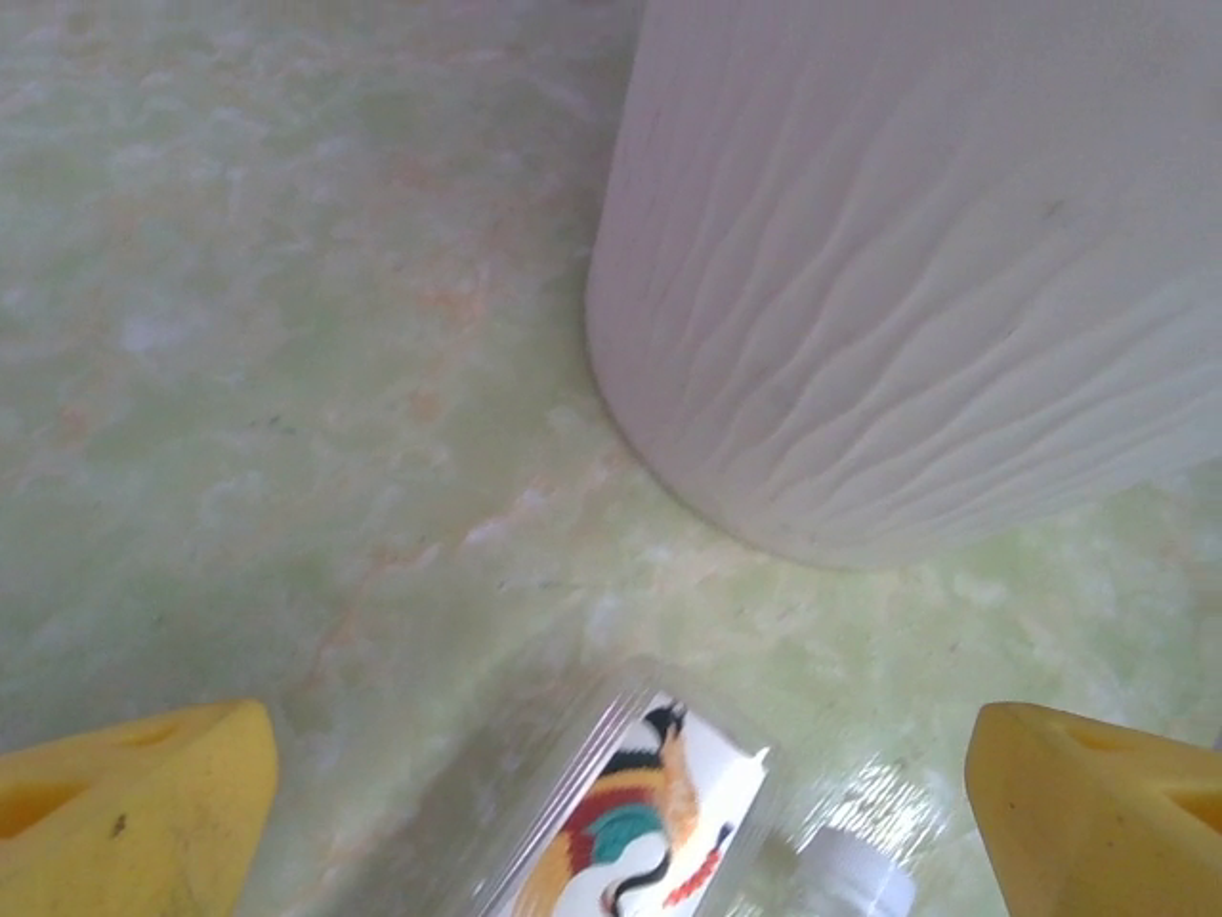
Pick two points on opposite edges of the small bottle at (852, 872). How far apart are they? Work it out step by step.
True size ~ 3.3 cm
Endpoints: (799, 872), (904, 872)
Size in pixels = 904 - 799 = 105 px
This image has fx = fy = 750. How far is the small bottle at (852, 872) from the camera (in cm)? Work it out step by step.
Distance = focal length * true size / size in pixels = 750 * 3.3 / 105 = 23.6 cm
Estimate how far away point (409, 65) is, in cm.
36.8
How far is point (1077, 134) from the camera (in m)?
0.116
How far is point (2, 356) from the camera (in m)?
0.267
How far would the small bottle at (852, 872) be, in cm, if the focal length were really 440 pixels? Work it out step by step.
Distance = focal length * true size / size in pixels = 440 * 3.3 / 105 = 13.8 cm
